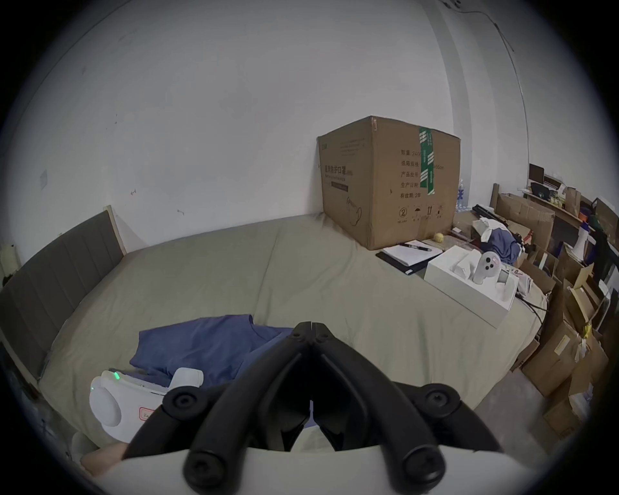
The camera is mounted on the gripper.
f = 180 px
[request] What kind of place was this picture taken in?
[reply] It's a cluttered room with a bed against a plain wall.
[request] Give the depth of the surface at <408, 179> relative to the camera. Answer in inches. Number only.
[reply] 23.7
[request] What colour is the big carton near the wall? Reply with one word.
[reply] Brown
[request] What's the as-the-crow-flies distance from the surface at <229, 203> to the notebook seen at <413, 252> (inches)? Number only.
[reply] 40.3
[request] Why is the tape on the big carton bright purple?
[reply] It isn't purple; the tape is green.
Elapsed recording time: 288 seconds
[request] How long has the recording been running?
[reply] 288 seconds
